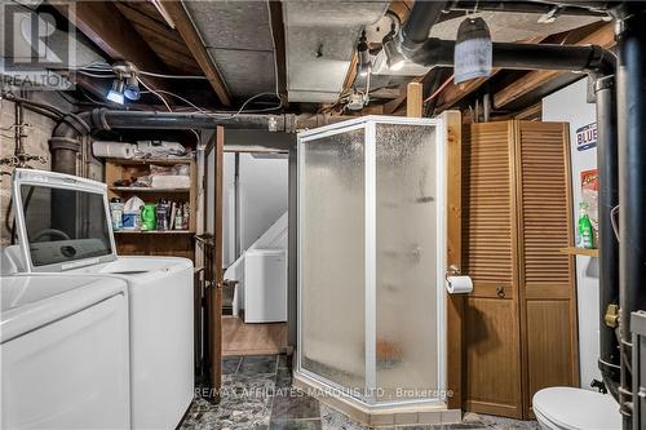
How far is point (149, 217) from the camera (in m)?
2.76
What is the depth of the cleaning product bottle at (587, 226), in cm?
182.7
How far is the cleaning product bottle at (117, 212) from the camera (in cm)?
268.6
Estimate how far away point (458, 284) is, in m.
1.93
